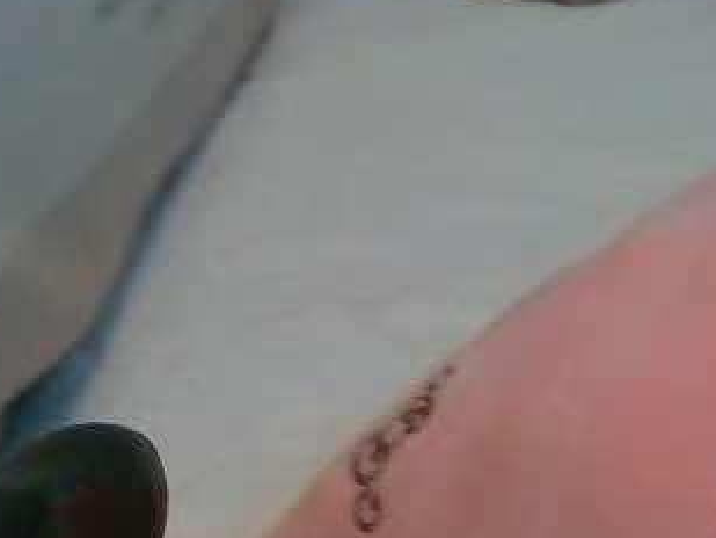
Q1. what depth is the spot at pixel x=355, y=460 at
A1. about 302 millimetres

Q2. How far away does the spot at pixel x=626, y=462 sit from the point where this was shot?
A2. about 228 millimetres

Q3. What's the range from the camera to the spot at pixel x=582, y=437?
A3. about 240 millimetres

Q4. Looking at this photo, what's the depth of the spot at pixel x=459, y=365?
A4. about 299 millimetres

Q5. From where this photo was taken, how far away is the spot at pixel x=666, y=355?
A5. about 247 millimetres

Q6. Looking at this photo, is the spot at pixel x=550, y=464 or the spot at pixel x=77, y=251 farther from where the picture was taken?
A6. the spot at pixel x=77, y=251

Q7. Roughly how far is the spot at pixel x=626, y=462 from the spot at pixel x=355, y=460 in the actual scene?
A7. about 100 millimetres

